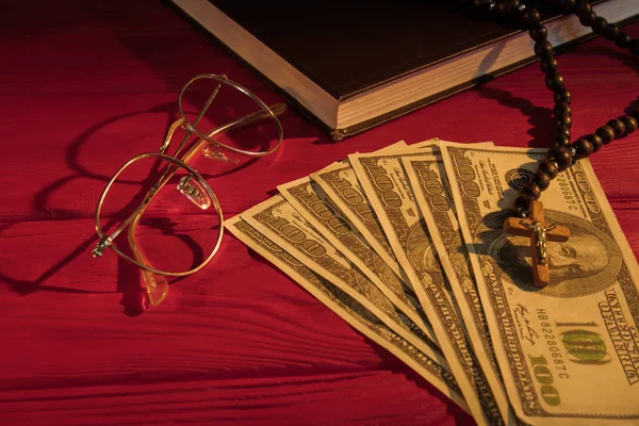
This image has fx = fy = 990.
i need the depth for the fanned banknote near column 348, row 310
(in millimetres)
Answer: 421mm.
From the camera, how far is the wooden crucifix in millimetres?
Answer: 433mm.
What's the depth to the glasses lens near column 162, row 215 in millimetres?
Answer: 458mm.
